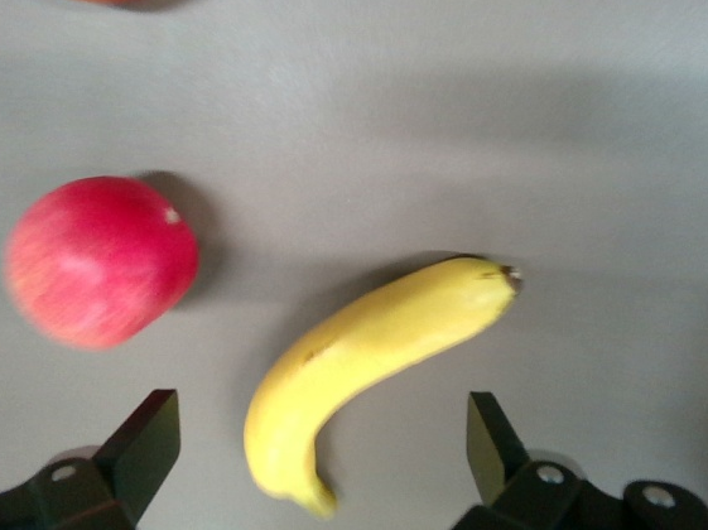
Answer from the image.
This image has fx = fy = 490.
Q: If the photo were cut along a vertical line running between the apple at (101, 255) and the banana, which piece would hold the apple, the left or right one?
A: Left
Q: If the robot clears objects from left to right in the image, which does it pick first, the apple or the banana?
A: The apple
